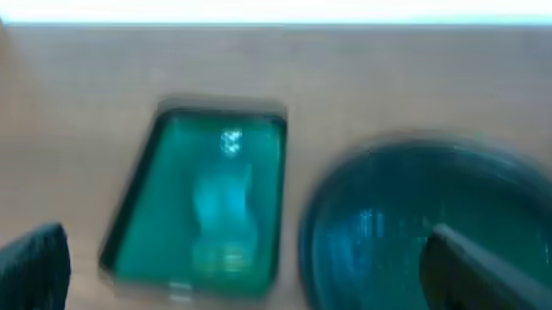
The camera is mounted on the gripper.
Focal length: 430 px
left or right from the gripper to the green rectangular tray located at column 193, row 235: left
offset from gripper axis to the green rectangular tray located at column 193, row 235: left: 6cm / down: 30cm
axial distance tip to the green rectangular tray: 31cm
